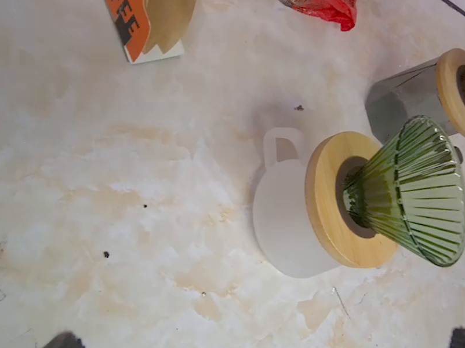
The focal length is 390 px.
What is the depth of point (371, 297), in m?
0.419
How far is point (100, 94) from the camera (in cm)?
30.6
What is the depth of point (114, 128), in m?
0.306
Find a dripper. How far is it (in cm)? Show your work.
Location: (411, 191)
Edges: (383, 234), (461, 165)
Apparent size = √((461 - 383)² + (234 - 165)²) = 104 px
Real size ≈ 7.9 cm
Distance from the camera = focal length × real size / apparent size = 390 × 7.9 / 104 = 29.6 cm
